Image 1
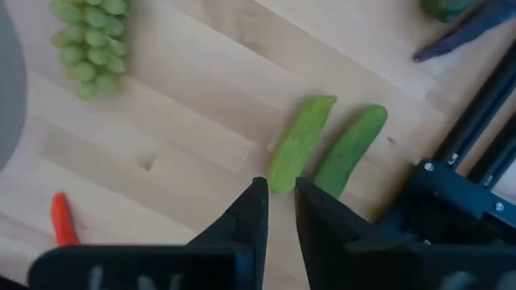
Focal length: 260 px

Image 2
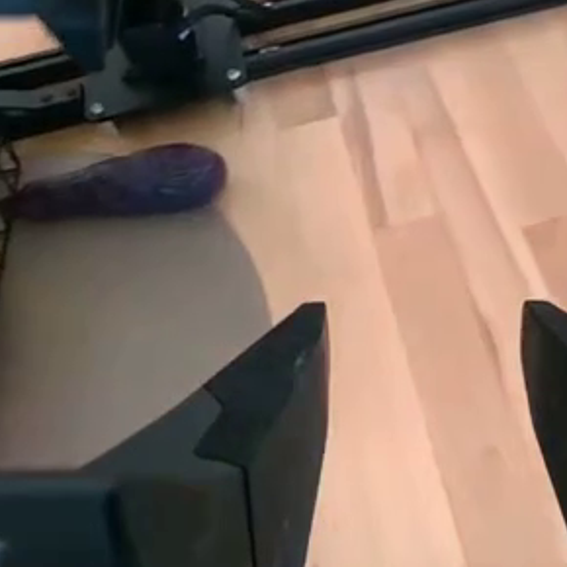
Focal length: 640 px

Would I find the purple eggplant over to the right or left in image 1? right
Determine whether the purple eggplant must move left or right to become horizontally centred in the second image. right
